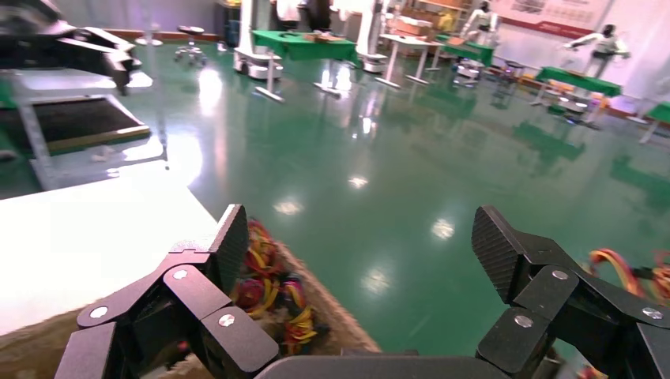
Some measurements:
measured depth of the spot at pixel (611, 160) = 156 inches
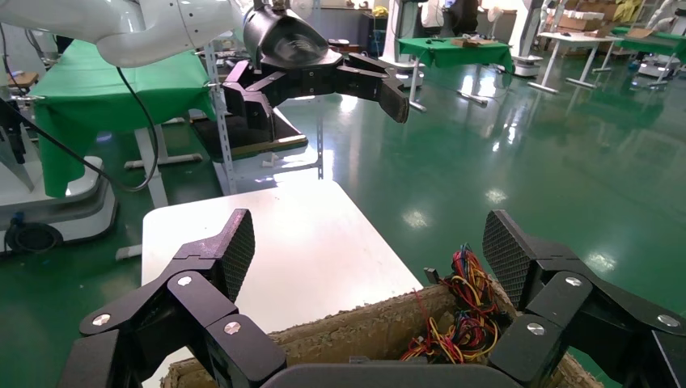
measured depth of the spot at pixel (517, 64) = 202 inches
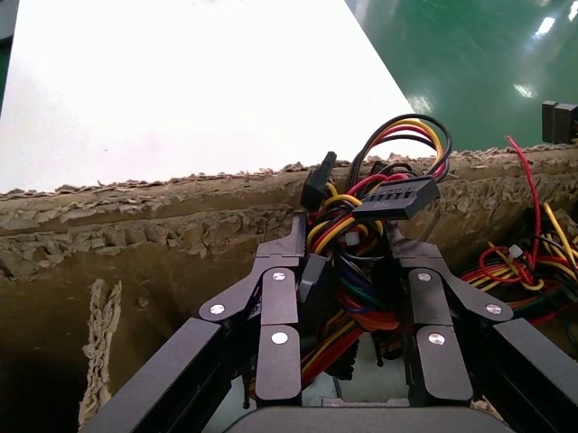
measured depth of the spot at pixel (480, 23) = 87 inches
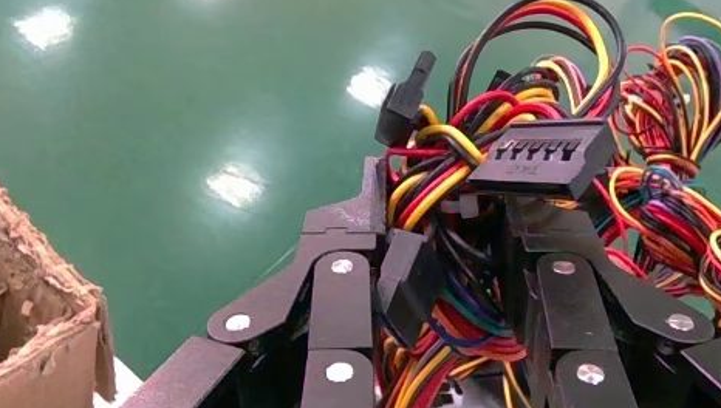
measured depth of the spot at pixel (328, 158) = 78 inches
